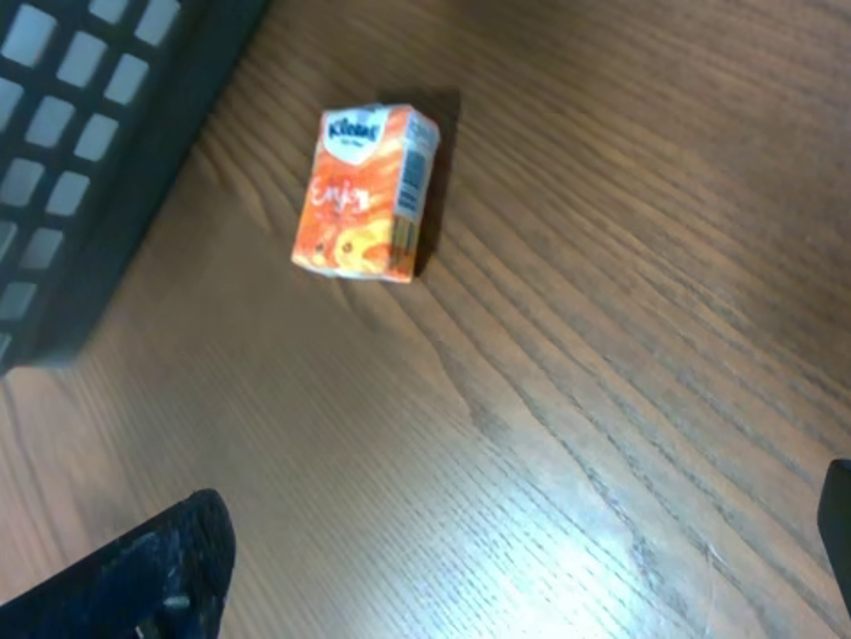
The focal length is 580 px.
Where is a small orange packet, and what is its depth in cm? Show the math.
Position in the image: (376, 148)
Edges: (350, 277), (383, 105)
Span in pixels = sqrt((383 - 350)^2 + (277 - 105)^2) = 175 px
True span: about 7.7 cm
Distance from the camera = focal length * true span / span in pixels = 580 * 7.7 / 175 = 25.5 cm
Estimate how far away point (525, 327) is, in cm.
23.4
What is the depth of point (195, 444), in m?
0.319
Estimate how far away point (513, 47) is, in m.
0.255
